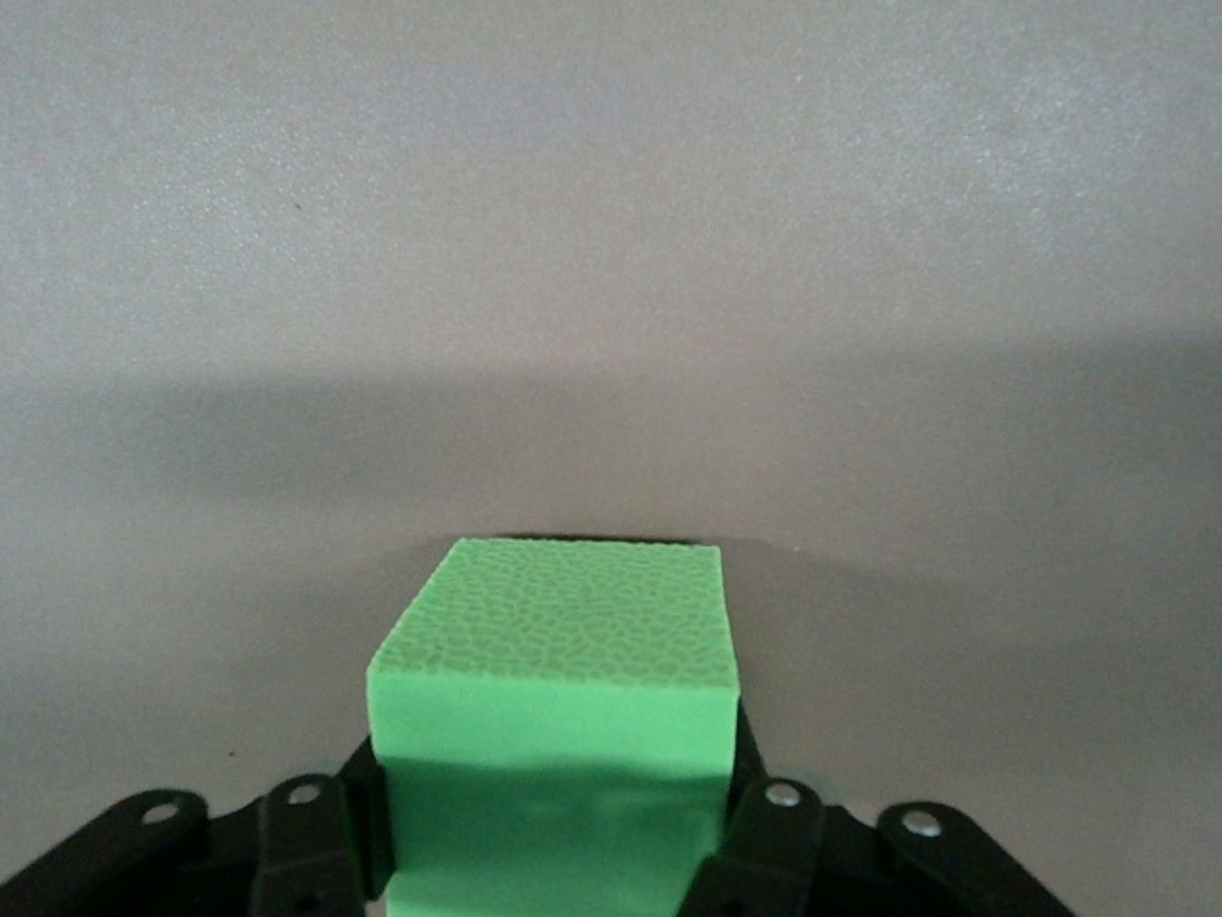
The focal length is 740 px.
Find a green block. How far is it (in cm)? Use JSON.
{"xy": [554, 682], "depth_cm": 11.0}
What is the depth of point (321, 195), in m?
0.165
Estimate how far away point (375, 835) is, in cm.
12.2
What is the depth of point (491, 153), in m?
0.160
